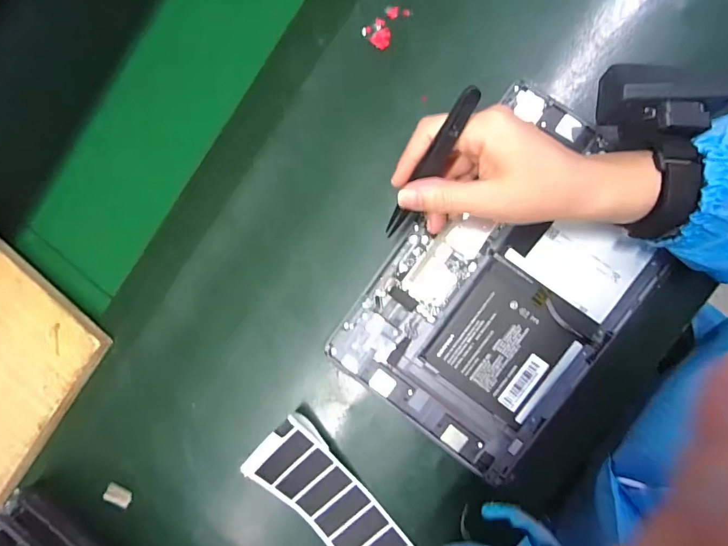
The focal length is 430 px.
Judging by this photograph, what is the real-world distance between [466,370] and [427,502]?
11.3 cm

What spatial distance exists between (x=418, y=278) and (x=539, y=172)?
4.89 inches

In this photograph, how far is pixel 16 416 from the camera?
39.7 centimetres

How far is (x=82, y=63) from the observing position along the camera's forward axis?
18.41 inches

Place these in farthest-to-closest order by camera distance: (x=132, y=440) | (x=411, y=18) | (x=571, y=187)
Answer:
(x=132, y=440), (x=411, y=18), (x=571, y=187)

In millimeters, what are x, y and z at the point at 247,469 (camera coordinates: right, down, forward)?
(-91, 154, 343)

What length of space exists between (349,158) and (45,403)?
1.100 ft

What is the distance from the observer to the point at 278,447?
34.3cm

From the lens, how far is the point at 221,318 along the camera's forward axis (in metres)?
0.370

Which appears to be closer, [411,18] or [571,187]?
[571,187]

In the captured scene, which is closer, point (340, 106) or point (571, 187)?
point (571, 187)

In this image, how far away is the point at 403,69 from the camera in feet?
1.134

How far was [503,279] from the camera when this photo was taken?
312 millimetres

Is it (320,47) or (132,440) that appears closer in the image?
(320,47)

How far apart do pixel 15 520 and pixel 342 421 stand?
0.265 metres

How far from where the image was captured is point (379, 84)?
0.349 metres

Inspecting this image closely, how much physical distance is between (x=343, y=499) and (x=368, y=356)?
0.124 meters

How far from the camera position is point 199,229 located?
0.376 meters

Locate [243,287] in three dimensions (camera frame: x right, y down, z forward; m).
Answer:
(-0.101, 0.013, 0.368)

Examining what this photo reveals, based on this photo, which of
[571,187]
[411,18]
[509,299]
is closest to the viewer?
[571,187]

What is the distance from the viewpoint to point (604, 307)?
29.7 cm

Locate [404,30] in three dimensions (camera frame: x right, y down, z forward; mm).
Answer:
(33, -196, 346)

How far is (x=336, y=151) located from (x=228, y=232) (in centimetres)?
11.4
